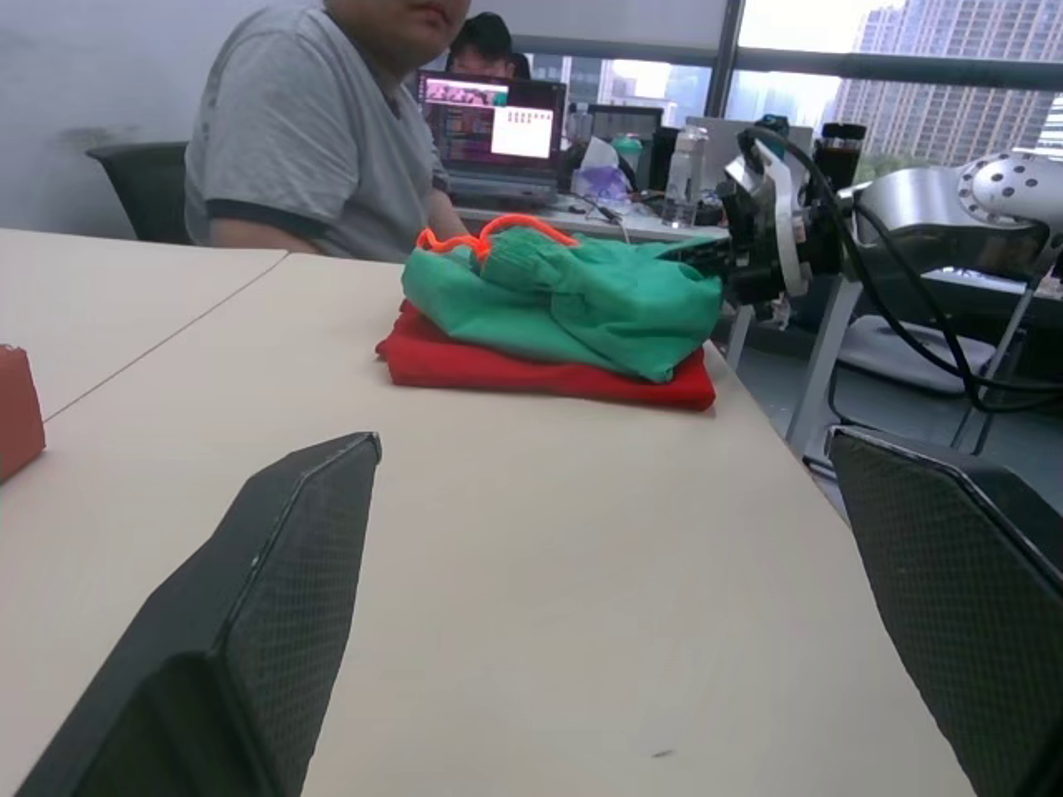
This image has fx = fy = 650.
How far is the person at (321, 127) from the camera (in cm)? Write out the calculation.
Real size ~ 31.5 cm
Opposite edges: (194, 123), (428, 131)
Size in the image = sqrt((428 - 194)**2 + (131 - 123)**2) = 234 px
Distance from the camera = focal length * real size / size in the image = 650 * 31.5 / 234 = 87.5 cm
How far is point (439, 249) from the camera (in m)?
0.471
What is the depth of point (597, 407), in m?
0.417
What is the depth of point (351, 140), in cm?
83.2
